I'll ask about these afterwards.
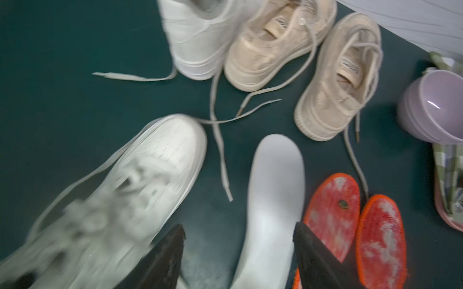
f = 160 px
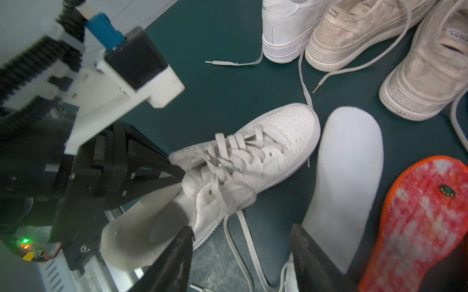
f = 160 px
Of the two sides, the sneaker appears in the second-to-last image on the right.
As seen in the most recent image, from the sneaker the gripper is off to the left.
